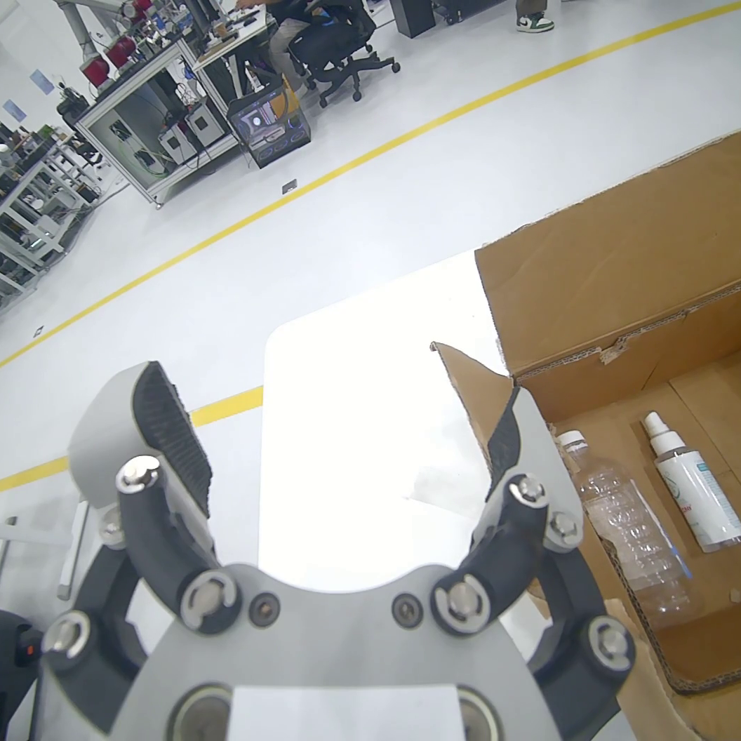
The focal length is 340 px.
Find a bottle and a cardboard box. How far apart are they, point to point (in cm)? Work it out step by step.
Bottle: pixel (618, 510), depth ≈ 32.2 cm
Cardboard box: pixel (655, 294), depth ≈ 25.6 cm
Offset across the image ≈ 20.3 cm
Depth offset = 32.2 - 25.6 = 6.6 cm
Distance = √(offset across the image² + depth offset²) = √(20.3² + 6.6²) = 21.3 cm
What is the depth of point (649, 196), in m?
0.221
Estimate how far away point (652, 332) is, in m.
0.276
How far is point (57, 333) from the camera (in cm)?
277.1
